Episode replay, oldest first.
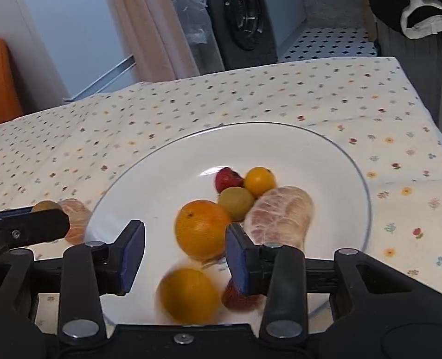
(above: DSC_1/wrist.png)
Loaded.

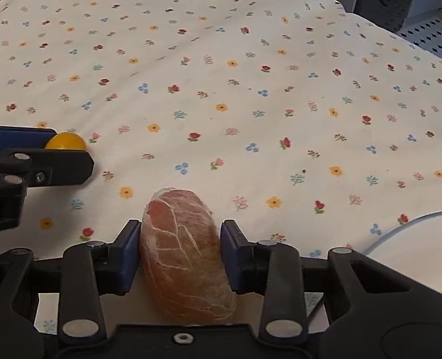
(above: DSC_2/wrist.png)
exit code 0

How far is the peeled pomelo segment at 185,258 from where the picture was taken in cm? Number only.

12.1

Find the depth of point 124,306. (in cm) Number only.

14.6

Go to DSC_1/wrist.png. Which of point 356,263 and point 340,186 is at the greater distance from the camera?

point 340,186

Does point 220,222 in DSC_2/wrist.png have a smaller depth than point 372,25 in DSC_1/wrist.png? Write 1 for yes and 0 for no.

1

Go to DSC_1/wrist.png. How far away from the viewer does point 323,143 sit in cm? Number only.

25.8

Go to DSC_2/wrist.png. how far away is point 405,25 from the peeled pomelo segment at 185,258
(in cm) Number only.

219.6

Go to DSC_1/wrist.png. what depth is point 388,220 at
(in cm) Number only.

22.6

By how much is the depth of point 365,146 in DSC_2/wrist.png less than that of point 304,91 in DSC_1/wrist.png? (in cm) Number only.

18.6

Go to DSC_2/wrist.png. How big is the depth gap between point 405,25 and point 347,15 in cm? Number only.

142.6

